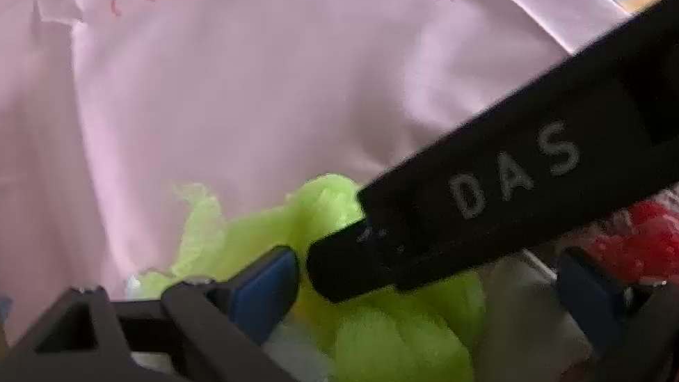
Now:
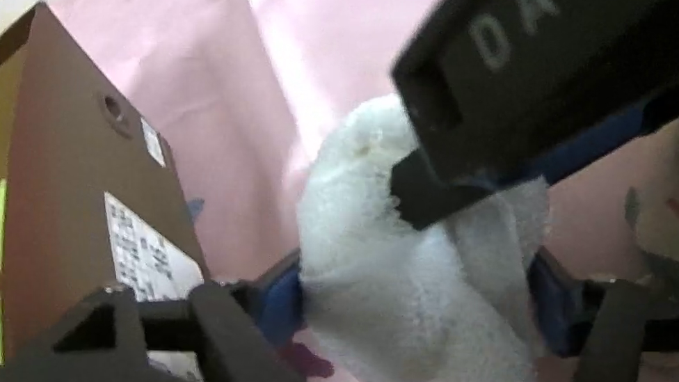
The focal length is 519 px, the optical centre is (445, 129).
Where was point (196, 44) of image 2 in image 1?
[13, 98]
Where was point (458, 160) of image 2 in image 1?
on the gripper
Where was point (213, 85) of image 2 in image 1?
[26, 158]
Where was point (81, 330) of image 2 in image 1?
on the gripper
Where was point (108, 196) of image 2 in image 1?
out of view
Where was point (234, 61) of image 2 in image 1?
[48, 134]
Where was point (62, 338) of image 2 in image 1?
on the gripper
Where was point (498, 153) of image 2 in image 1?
on the gripper
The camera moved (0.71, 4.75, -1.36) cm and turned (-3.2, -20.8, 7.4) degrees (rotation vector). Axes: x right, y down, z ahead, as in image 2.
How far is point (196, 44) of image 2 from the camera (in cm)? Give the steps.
Match in image 1: (13, 98)
Lens distortion: too large to triangulate
Depth ≈ 29.7 cm
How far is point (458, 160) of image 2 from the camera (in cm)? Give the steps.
Match in image 1: it moves with the camera, so can't triangulate
Depth ≈ 6.4 cm
